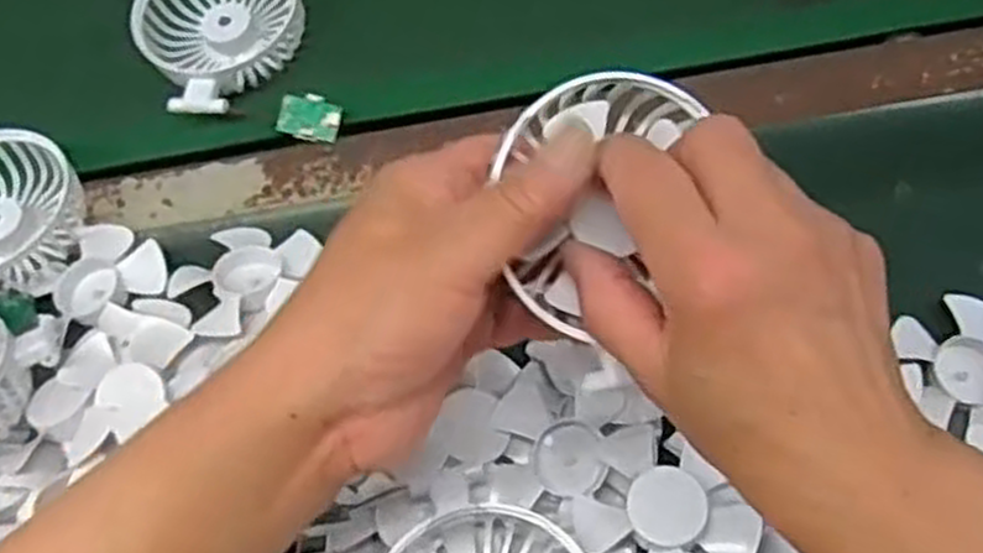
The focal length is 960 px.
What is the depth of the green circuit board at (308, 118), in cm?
51.7
